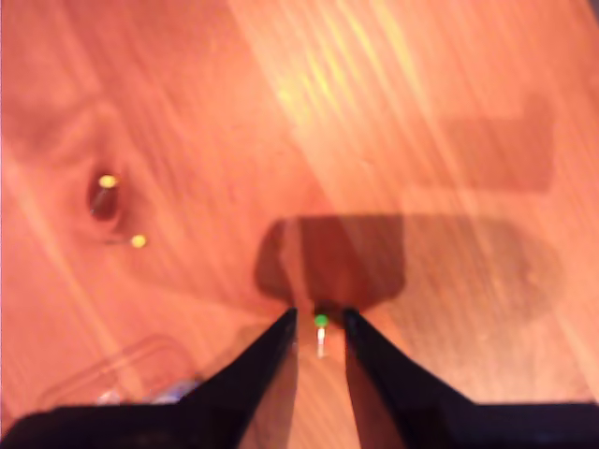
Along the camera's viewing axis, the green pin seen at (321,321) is thirteen centimetres out.
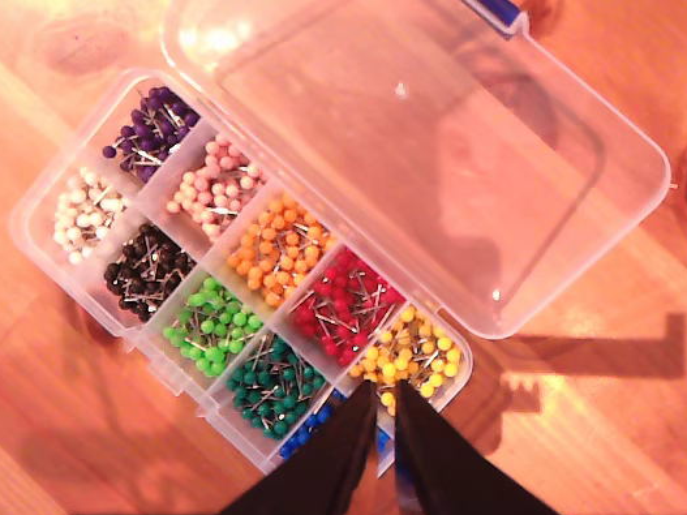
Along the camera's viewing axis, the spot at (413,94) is seventeen centimetres out.
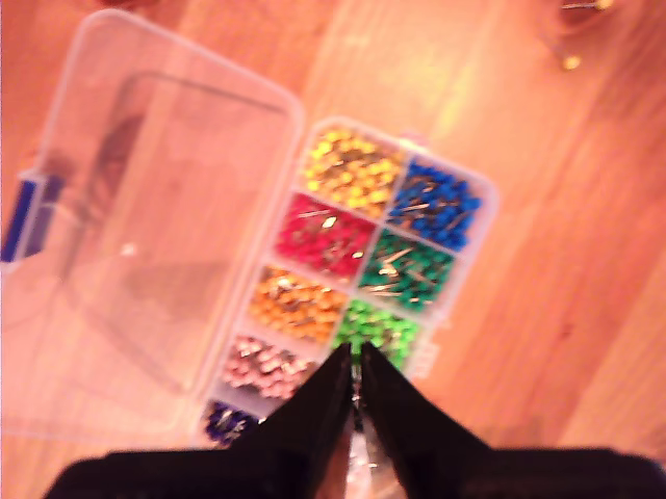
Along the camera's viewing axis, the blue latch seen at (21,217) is thirteen centimetres out.
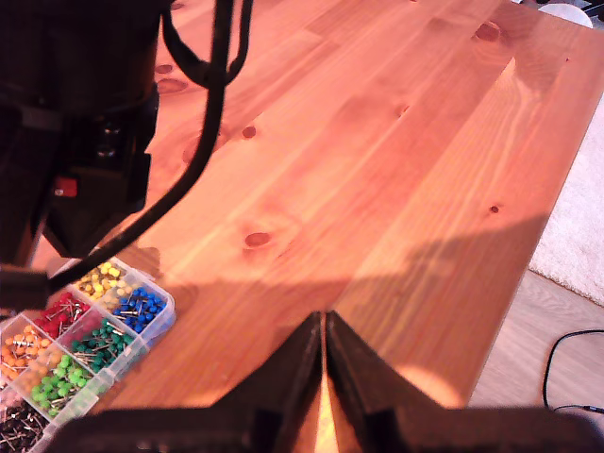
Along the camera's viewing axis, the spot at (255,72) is thirty-eight centimetres out.
